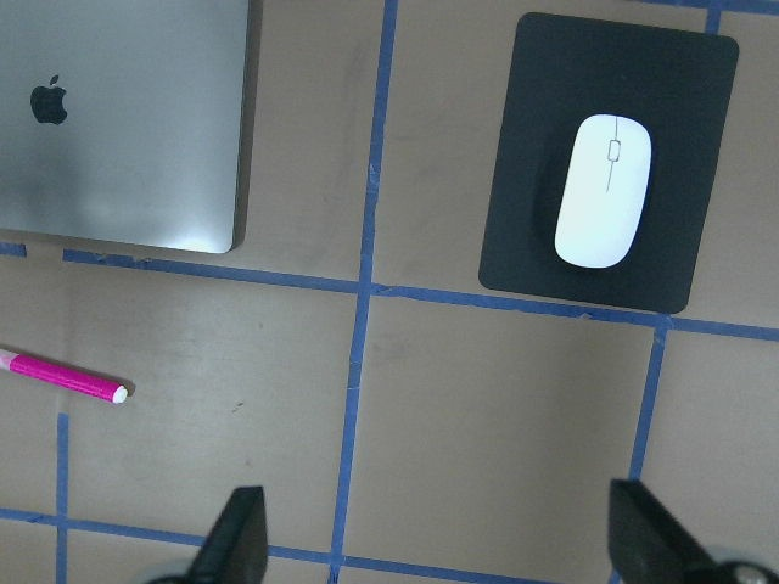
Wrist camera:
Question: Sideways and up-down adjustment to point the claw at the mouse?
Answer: 5.7 in to the right / 4.4 in up.

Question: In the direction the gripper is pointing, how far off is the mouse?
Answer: About 10.6 in.

